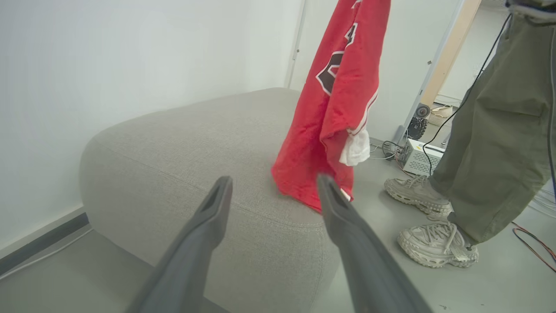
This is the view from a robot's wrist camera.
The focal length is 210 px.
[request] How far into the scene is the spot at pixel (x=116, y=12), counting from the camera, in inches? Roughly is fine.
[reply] 20 inches
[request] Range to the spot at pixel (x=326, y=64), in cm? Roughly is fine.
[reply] 27 centimeters
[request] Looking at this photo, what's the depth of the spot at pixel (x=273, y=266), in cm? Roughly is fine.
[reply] 32 centimeters
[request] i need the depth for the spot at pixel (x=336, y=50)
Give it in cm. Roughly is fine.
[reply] 26 centimeters
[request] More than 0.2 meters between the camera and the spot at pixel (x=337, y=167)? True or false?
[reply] true
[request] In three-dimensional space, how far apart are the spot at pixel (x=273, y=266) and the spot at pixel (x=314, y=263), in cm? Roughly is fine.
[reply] 6 centimeters
